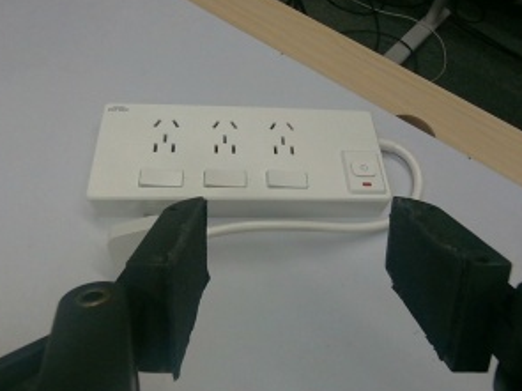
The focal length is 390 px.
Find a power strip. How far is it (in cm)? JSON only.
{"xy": [275, 163], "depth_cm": 28.5}
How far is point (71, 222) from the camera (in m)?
0.271
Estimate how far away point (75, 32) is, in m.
0.372
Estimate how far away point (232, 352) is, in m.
0.237
